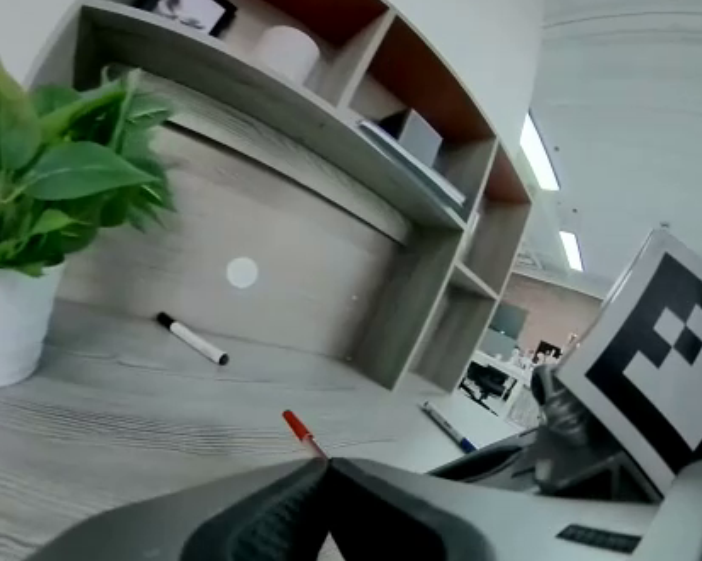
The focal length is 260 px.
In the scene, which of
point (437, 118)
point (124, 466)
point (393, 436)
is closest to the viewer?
point (124, 466)

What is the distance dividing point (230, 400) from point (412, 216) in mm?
453

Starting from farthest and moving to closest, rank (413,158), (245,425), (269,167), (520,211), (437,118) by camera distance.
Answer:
(520,211), (437,118), (269,167), (413,158), (245,425)

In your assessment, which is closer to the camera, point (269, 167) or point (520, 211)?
point (269, 167)

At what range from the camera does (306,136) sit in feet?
1.140

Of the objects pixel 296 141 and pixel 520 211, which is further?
pixel 520 211

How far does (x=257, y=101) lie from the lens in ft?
0.927

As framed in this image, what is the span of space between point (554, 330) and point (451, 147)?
5020 mm

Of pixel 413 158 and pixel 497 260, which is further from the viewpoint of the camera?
pixel 497 260

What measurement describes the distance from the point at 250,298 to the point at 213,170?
0.208 metres

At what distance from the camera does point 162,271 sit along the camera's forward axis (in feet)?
1.059

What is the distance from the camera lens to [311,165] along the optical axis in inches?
15.68

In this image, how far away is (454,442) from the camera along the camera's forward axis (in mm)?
334

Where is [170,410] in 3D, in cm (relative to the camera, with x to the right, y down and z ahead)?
(-15.8, 11.0, 17.4)

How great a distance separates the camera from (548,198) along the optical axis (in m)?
2.795

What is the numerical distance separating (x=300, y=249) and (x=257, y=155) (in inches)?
6.48

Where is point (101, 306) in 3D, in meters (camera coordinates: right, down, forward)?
(-0.358, 0.024, 0.273)

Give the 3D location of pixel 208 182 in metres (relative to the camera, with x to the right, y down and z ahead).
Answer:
(-0.203, -0.149, 0.338)

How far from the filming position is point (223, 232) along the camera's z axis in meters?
0.366

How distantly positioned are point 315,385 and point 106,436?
0.275 metres

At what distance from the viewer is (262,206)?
0.391m

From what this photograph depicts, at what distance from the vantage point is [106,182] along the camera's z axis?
11.4cm

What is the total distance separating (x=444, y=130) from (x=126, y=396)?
2.224ft
